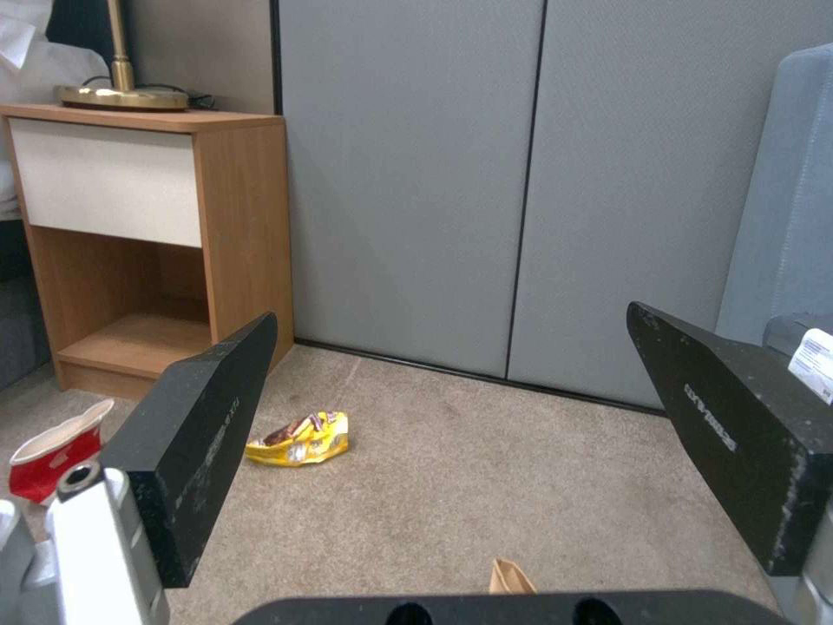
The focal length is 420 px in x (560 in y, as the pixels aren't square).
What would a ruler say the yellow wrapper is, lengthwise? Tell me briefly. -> Approximately 163 mm.
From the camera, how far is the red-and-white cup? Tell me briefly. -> I'd estimate 642 mm.
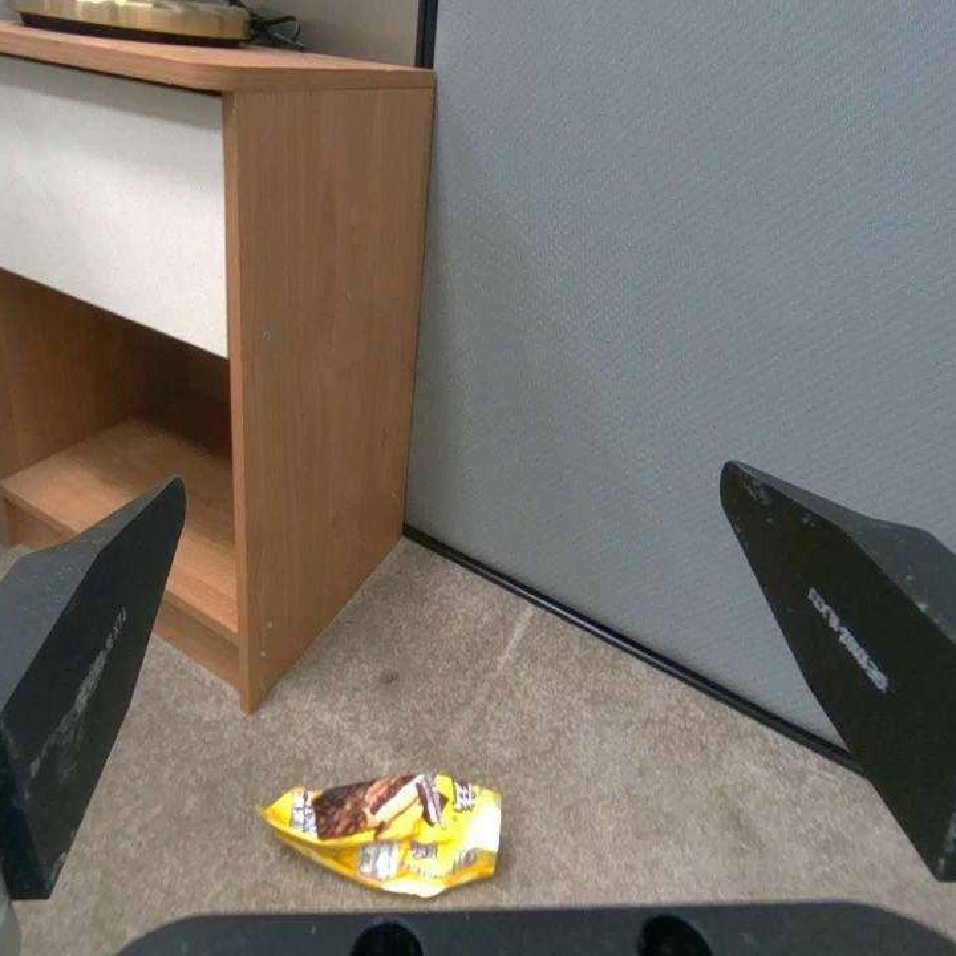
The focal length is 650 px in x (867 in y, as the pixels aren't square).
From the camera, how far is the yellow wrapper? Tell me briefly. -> I'd estimate 507 mm.
